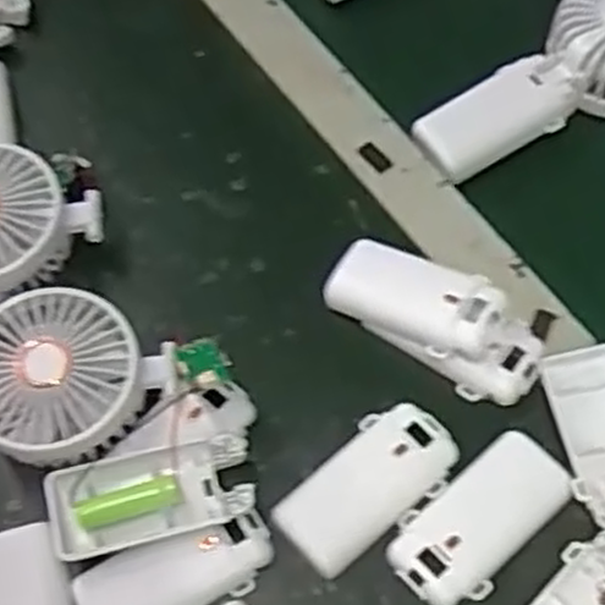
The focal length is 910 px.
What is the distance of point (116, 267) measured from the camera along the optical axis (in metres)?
0.527

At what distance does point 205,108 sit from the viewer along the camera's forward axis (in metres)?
0.578

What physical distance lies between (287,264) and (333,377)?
71 mm

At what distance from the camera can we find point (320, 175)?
1.785 feet

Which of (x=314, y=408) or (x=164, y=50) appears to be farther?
(x=164, y=50)

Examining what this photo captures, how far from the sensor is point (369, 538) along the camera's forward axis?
1.426 ft

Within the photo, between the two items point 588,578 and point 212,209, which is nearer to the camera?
point 588,578

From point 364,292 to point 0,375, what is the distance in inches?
7.52

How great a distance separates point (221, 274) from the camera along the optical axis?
0.514 meters

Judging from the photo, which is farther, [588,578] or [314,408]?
[314,408]

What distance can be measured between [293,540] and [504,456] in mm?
113

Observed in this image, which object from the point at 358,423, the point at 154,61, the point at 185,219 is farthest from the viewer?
the point at 154,61

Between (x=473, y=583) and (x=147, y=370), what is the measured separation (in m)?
0.191

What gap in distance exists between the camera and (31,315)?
1.569 feet

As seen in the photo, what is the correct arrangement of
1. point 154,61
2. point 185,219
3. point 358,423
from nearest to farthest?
point 358,423 → point 185,219 → point 154,61

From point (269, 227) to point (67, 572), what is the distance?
0.724 feet

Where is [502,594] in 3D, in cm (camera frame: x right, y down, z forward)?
(9.6, 13.9, 41.9)

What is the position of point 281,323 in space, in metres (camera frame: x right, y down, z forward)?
(-0.011, 0.012, 0.497)

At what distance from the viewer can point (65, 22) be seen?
2.096ft

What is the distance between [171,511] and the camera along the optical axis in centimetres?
42.6

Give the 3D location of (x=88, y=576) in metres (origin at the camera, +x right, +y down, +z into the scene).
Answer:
(-0.103, 0.131, 0.423)

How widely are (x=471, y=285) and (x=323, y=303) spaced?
0.081m

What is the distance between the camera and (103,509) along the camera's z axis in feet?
1.396
